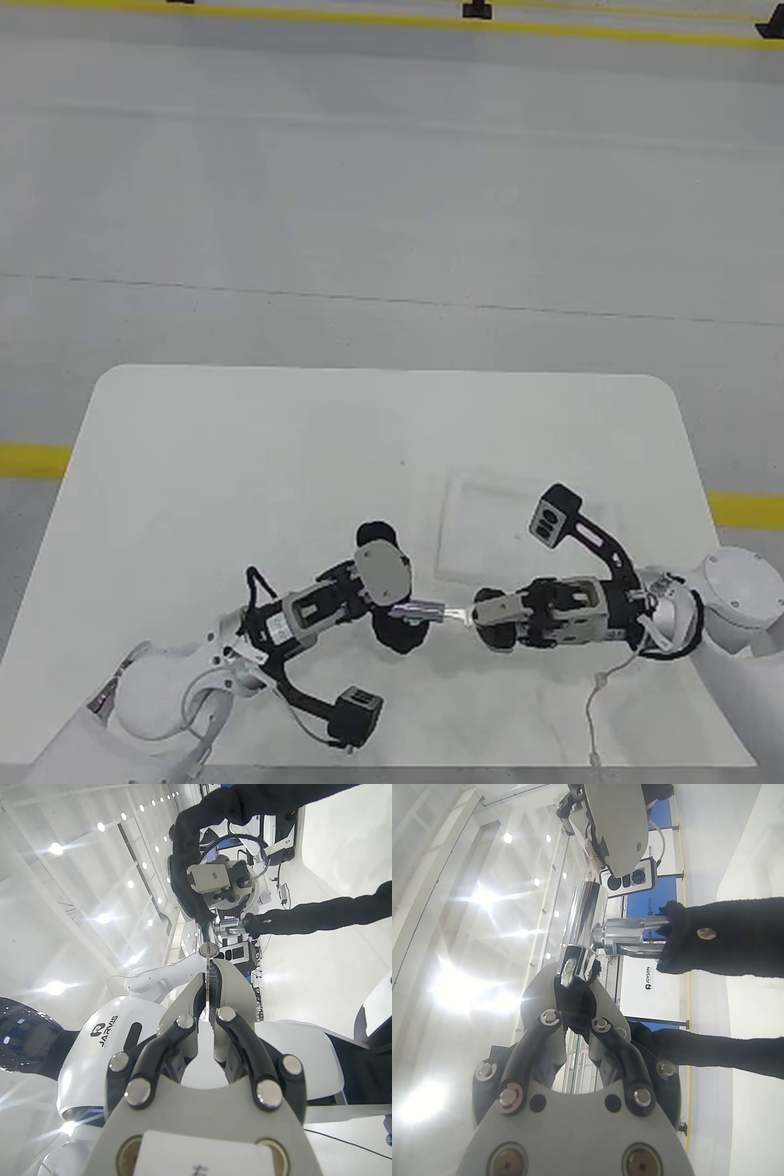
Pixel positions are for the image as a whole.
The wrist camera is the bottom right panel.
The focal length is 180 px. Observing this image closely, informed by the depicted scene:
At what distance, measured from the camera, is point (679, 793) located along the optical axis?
10.571 ft

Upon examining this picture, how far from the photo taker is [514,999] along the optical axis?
410.9cm

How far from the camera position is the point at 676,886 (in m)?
3.369

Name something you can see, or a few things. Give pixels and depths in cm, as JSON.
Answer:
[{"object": "chrome cylinder lock", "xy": [585, 910], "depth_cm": 11.0}]

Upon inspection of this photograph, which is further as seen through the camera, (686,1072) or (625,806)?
(686,1072)

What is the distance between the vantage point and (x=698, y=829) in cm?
264.0

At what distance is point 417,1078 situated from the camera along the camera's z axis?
3.014 m

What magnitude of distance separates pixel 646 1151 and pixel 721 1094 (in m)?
2.311

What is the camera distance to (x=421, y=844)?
347.5 centimetres

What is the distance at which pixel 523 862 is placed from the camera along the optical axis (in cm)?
426.2

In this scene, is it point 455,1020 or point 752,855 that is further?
point 455,1020

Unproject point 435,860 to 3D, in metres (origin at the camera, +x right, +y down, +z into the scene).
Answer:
(-3.360, -2.649, 3.513)

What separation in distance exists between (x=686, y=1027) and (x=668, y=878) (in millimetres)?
2743

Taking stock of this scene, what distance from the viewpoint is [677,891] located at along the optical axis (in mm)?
3345

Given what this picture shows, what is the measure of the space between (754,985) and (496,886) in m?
4.825

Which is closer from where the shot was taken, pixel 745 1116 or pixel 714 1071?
pixel 745 1116

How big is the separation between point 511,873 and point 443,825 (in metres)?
1.943

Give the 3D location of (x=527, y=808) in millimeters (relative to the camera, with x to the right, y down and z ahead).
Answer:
(-1465, -4187, 3999)
